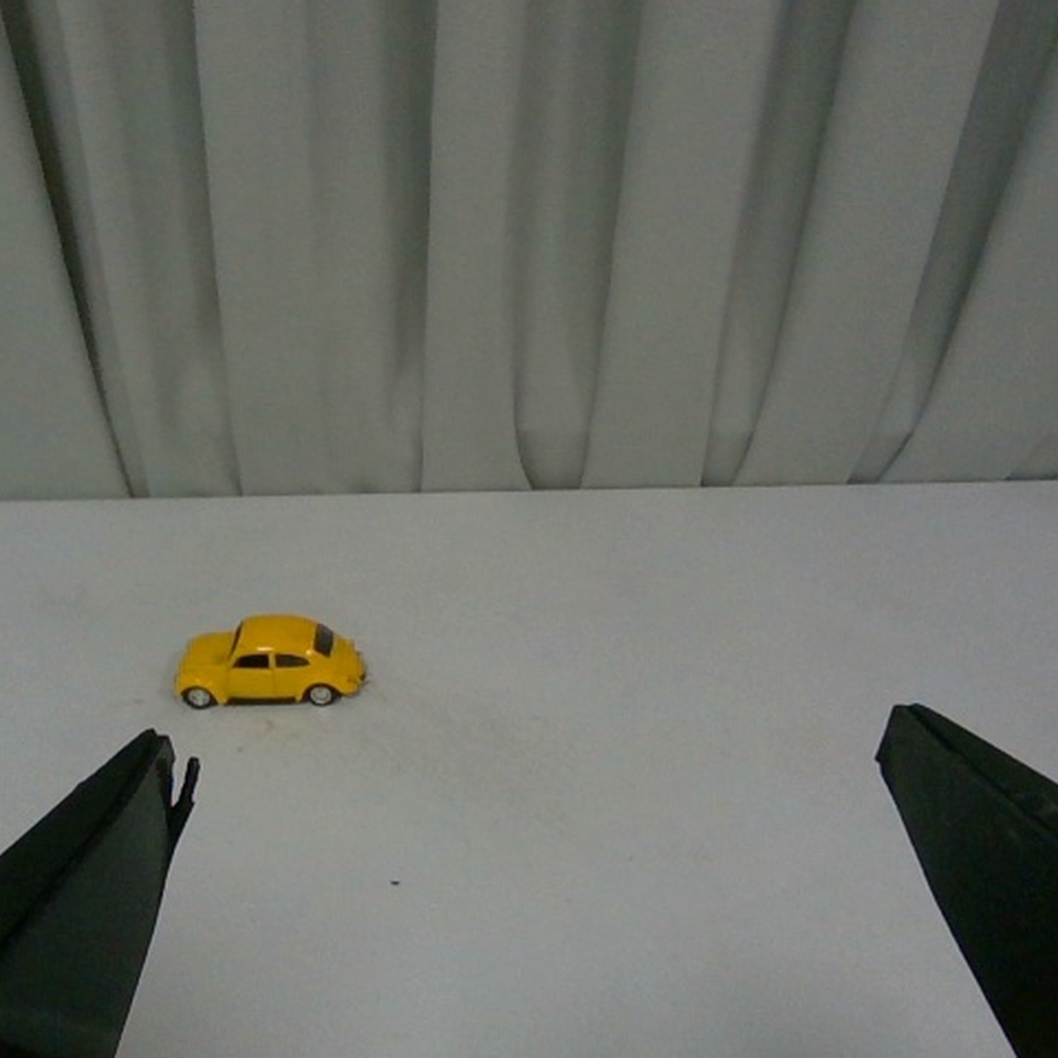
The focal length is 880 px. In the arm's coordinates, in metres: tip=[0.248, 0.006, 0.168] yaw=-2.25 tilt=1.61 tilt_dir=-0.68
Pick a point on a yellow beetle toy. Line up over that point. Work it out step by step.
Yellow beetle toy: pixel (272, 664)
Spot straight below the gripper: below the picture
Gap right in the picture ≈ -0.092 m
Gap up in the picture ≈ 0.300 m
Picture right, in the arm's axes = (cos(yaw), sin(yaw)) = (cos(-2.25), sin(-2.25)) = (-0.628, -0.778)
Picture up, in the arm's axes = (-sin(yaw), cos(yaw)) = (0.778, -0.628)
Move = gap right × picture right + gap up × picture up = -0.092 × (-0.628, -0.778) + 0.300 × (0.778, -0.628) = (0.291, -0.117) m
Goal = tip + move = (0.248, 0.006) + (0.291, -0.117) = (0.539, -0.111) m
Length of the move = √(0.291² + (-0.117)²) = 0.314 m
Already lined up (within 0.02 m)? 0.314 ≥ 0.02, so no
